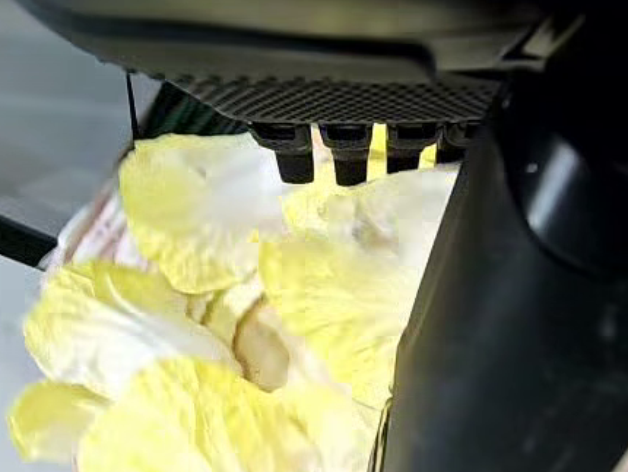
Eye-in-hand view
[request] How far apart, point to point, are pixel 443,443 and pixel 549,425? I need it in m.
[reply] Around 0.018 m.
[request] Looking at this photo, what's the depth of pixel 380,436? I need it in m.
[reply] 0.101 m or so.
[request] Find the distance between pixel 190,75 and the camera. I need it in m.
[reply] Depth: 0.070 m.
